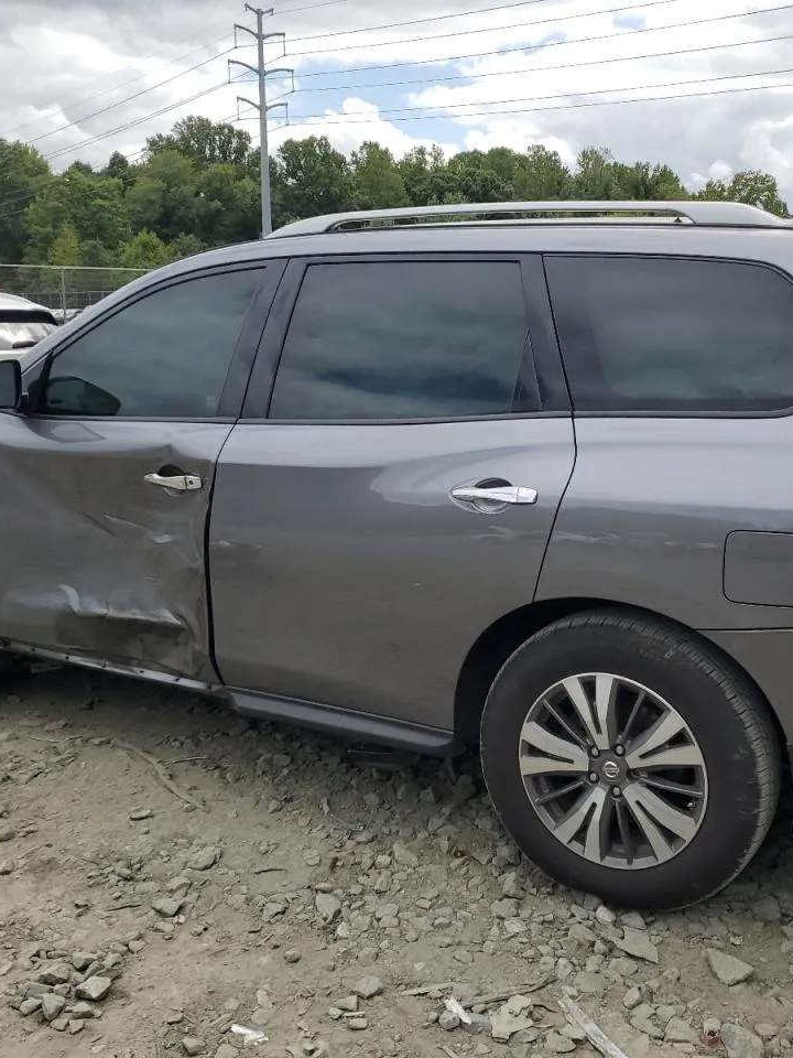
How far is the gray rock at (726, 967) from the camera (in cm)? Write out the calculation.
Edge pixels: (705, 953), (752, 977)
Physical span ~ 12.5 cm
Span in pixels = sqrt((752 - 705)**2 + (977 - 953)**2) = 53 px
Focal length ~ 1090 px
Distance from the camera = focal length * physical span / span in pixels = 1090 * 12.5 / 53 = 257.1 cm
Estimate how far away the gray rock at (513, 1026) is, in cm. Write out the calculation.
Edge pixels: (490, 1023), (533, 1023)
Physical span ~ 9.7 cm
Span in pixels = 533 - 490 = 43 px
Distance from the camera = focal length * physical span / span in pixels = 1090 * 9.7 / 43 = 245.9 cm
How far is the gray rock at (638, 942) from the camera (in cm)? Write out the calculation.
Edge pixels: (611, 939), (658, 954)
Physical span ~ 12.2 cm
Span in pixels = sqrt((658 - 611)**2 + (954 - 939)**2) = 49 px
Distance from the camera = focal length * physical span / span in pixels = 1090 * 12.2 / 49 = 271.4 cm
